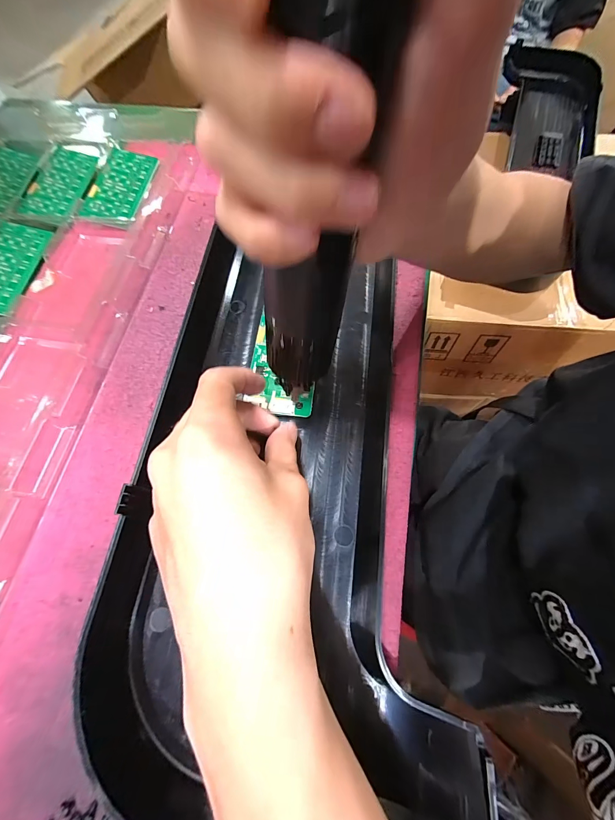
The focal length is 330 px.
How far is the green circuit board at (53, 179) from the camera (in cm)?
33.4
